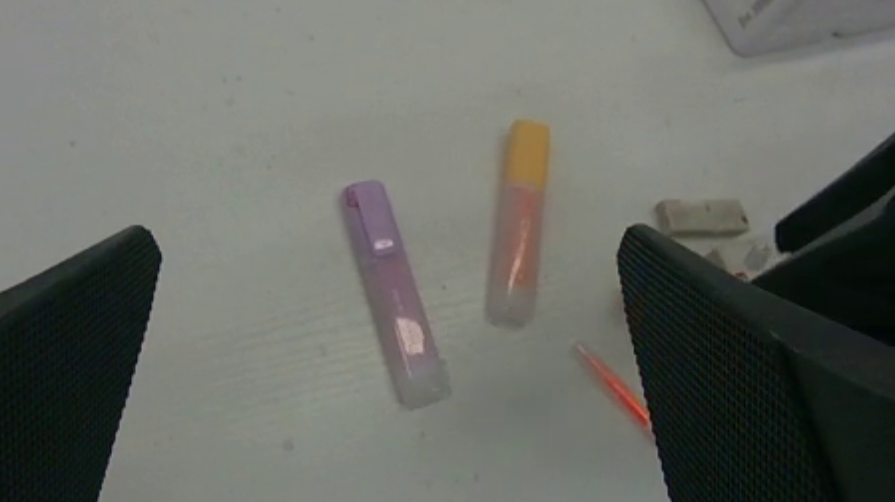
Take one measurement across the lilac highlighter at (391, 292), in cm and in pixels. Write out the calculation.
True size ≈ 11.7 cm
Edge pixels: (355, 183), (428, 402)
Size in the image = √((428 − 355)² + (402 − 183)²) = 231 px
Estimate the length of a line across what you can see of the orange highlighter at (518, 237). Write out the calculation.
True size ≈ 11.8 cm
Edge pixels: (507, 326), (533, 122)
Size in the image = √((533 − 507)² + (326 − 122)²) = 206 px
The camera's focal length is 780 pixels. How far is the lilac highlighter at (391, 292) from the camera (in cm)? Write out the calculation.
Depth = focal length × true size ÷ size in the image = 780 × 11.7 ÷ 231 = 39.5 cm
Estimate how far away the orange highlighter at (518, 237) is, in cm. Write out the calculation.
Depth = focal length × true size ÷ size in the image = 780 × 11.8 ÷ 206 = 44.7 cm
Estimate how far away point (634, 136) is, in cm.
48.8
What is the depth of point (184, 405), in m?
0.356
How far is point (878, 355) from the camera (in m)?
0.089
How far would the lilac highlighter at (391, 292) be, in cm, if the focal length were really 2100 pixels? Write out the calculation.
Depth = focal length × true size ÷ size in the image = 2100 × 11.7 ÷ 231 = 106.4 cm
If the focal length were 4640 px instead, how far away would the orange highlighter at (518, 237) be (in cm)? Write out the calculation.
Depth = focal length × true size ÷ size in the image = 4640 × 11.8 ÷ 206 = 265.8 cm
